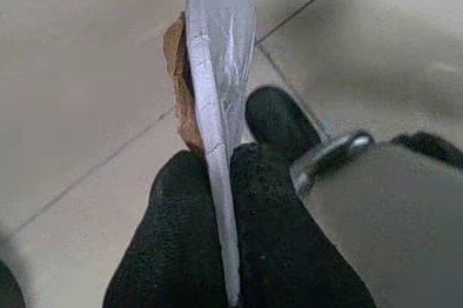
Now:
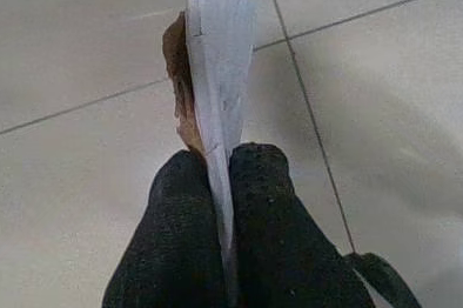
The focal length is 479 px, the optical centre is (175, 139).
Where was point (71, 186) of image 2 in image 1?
[107, 247]
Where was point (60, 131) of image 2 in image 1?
[79, 200]
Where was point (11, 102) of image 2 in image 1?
[27, 190]
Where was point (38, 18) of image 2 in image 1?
[22, 106]
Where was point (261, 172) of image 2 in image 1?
on the gripper
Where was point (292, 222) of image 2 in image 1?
on the gripper
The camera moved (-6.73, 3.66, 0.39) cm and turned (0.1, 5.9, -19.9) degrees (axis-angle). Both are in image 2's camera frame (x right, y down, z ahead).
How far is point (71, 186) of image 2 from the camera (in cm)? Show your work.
In image 1: (107, 247)
Lens distortion: small
With the camera's turn undone = (107, 247) rotated by (-0.1, -5.9, 19.9) degrees = (23, 212)
Disparity in x = 23 - 71 = -48 px
Pixels from centre = 23 - 175 = -152 px
Depth = (focal length × move right - pixels from centre × move ahead) / disparity = (479 × (-6.73) - (-152) × 0.39) / (-48) = (-3223.67 - (-59.28)) / (-48) = -3164.39 / (-48) = 65.9 cm
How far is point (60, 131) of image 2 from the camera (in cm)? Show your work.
In image 1: (79, 200)
Lens distortion: small
With the camera's turn undone = (79, 200) rotated by (-0.1, -5.9, 19.9) degrees = (12, 157)
Disparity in x = 12 - 60 = -48 px
Pixels from centre = 12 - 175 = -163 px
Depth = (focal length × move right - pixels from centre × move ahead) / disparity = (479 × (-6.73) - (-163) × 0.39) / (-48) = (-3223.67 - (-63.57)) / (-48) = -3160.1 / (-48) = 65.8 cm
